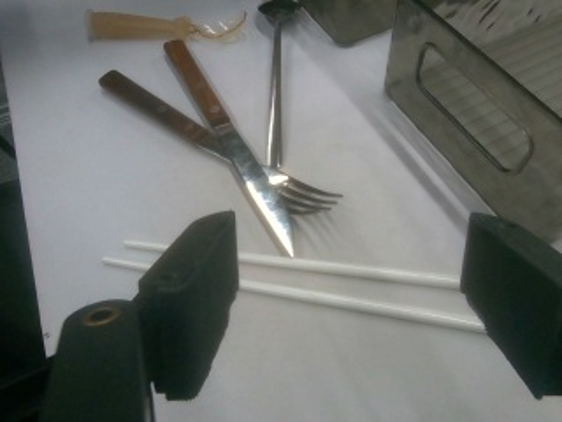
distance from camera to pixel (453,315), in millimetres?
184 mm
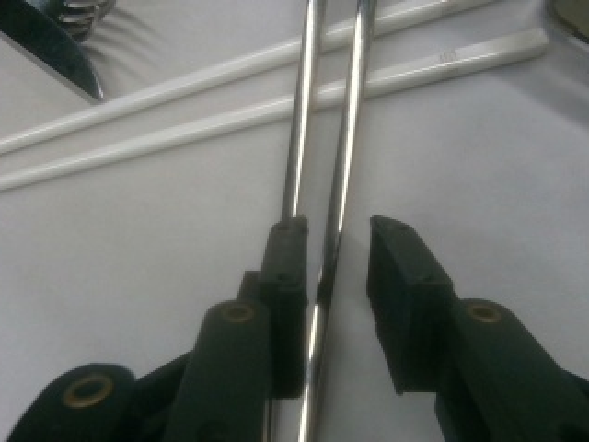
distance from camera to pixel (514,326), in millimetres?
64 mm
